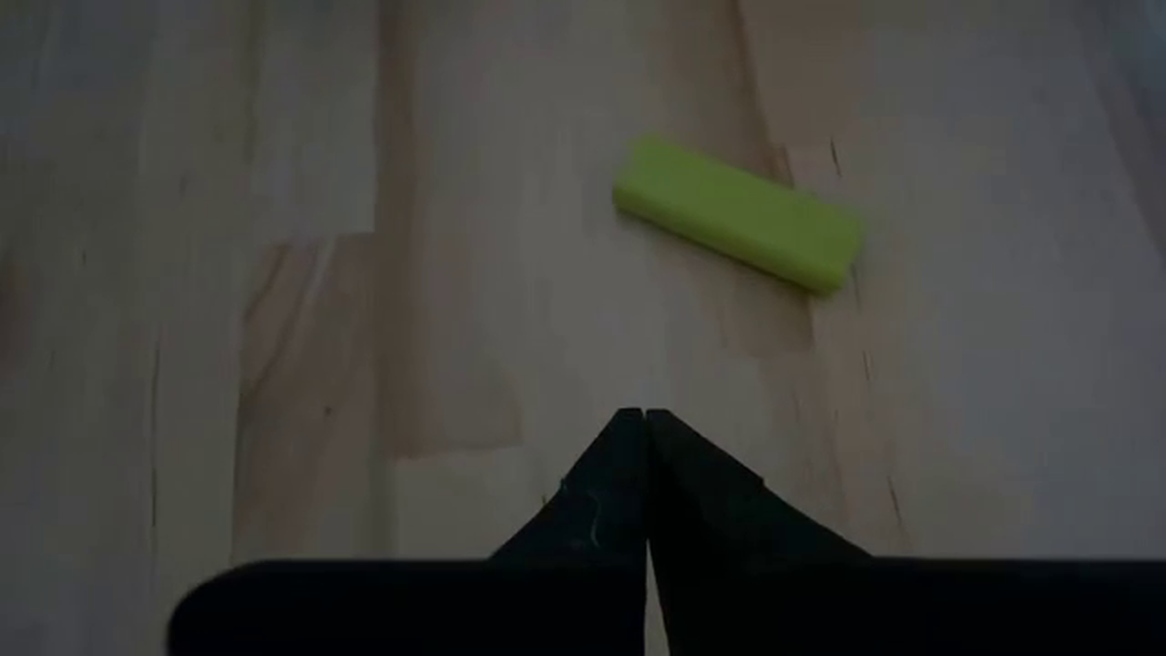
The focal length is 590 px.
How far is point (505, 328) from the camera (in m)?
0.190
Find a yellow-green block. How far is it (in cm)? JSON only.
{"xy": [738, 215], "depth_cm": 18.0}
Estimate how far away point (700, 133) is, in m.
0.204
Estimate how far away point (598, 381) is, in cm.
18.3
